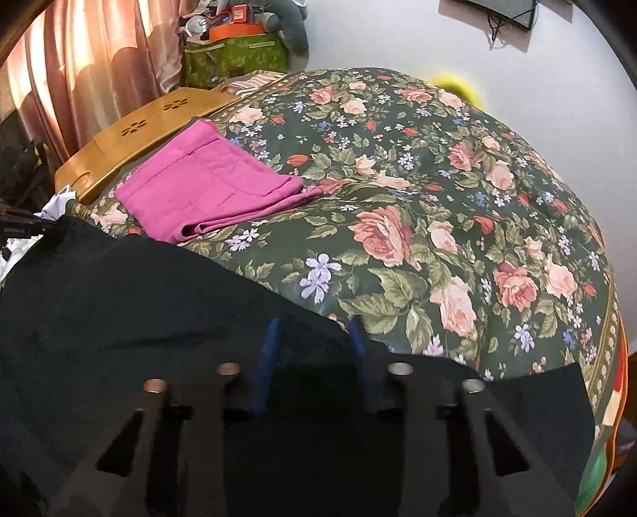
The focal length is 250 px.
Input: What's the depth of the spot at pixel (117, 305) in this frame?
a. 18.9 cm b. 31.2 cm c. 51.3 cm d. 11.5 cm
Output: d.
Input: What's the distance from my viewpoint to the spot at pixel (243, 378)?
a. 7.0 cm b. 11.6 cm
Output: a.
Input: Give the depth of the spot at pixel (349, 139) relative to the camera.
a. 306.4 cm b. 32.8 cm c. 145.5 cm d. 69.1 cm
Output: b.
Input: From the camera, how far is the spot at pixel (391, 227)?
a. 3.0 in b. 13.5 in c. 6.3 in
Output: c.
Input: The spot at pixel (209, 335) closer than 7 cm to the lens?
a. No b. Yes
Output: a.
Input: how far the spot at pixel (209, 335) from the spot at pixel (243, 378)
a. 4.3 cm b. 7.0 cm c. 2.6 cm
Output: a.
